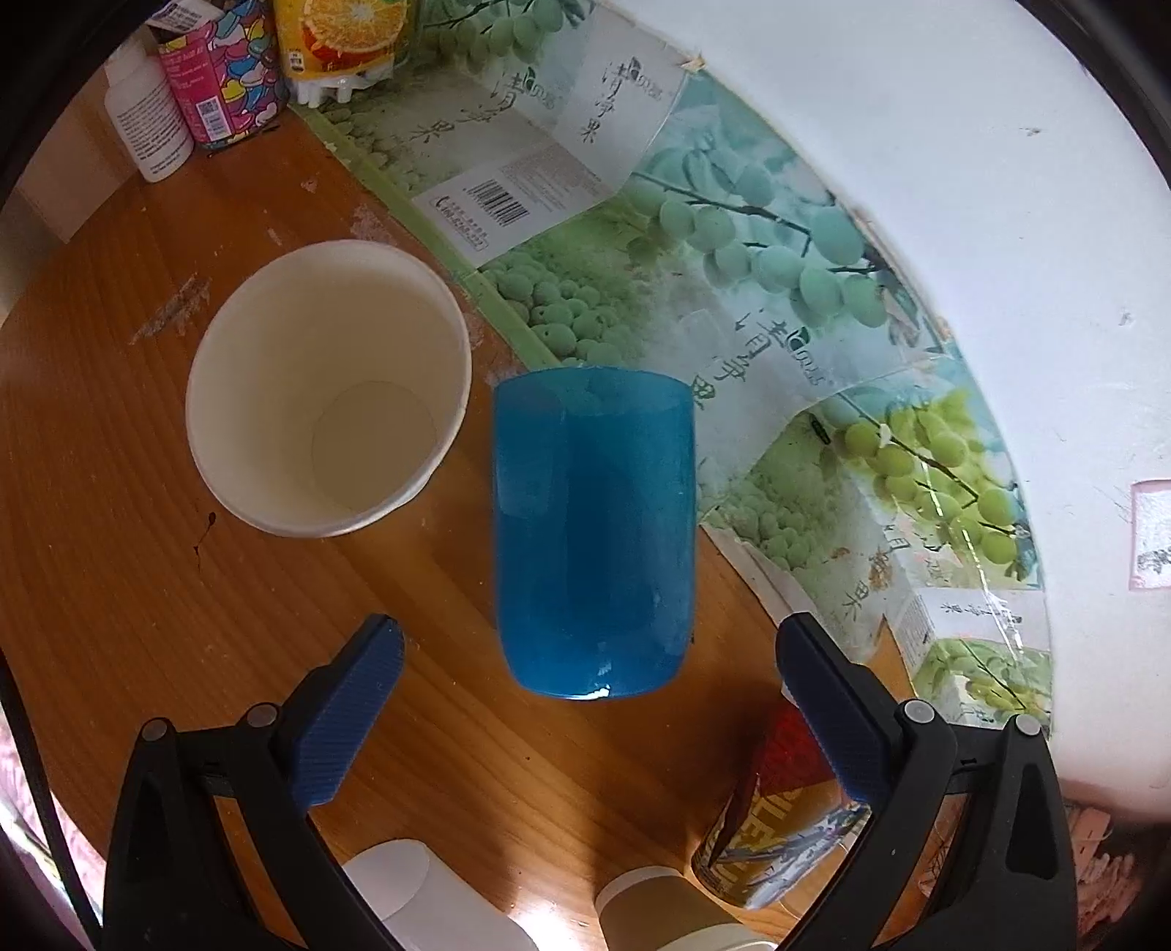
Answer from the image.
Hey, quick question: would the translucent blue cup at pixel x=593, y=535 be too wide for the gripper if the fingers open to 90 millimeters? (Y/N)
N

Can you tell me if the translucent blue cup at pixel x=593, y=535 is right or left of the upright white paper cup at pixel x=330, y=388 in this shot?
right

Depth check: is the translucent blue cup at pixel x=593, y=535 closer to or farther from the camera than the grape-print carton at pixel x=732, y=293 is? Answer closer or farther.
closer

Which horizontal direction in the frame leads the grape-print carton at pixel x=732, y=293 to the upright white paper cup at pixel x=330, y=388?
left

